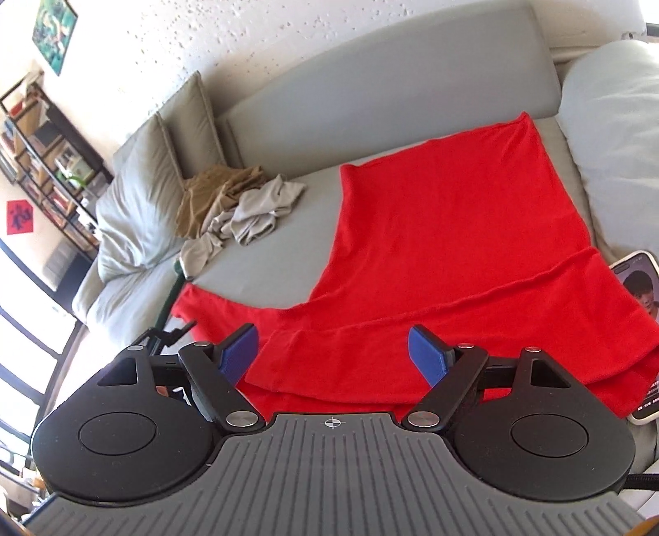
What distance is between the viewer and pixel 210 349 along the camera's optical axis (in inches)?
3.73

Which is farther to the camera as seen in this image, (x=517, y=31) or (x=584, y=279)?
(x=517, y=31)

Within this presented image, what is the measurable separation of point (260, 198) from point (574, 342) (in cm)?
65.6

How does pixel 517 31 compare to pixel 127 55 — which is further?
pixel 127 55

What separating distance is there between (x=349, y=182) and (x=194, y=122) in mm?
581

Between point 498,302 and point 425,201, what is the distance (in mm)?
227

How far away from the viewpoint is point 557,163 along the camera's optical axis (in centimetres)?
37.1

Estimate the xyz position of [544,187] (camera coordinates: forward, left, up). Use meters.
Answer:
(0.347, -0.285, 0.102)

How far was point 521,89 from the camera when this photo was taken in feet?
1.453

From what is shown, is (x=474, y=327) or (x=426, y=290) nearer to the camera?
(x=474, y=327)

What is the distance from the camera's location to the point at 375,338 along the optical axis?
1.071 feet

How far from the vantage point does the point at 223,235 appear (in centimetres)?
75.0

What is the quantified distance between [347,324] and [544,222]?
276 millimetres

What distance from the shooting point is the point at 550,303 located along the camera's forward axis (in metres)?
0.242

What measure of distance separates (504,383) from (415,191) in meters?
0.442

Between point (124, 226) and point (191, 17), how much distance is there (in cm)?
83.3

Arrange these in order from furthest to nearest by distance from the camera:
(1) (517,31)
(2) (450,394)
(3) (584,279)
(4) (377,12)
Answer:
(4) (377,12), (1) (517,31), (3) (584,279), (2) (450,394)

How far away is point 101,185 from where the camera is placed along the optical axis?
1.501 metres

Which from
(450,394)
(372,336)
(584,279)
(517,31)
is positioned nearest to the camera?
(450,394)

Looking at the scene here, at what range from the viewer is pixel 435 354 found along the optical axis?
0.104m

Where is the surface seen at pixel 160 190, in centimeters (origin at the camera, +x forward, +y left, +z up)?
(83.1, 54.9, 22.1)

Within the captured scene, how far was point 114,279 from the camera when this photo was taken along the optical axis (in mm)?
1156

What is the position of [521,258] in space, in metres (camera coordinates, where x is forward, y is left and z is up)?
(0.304, -0.207, 0.004)
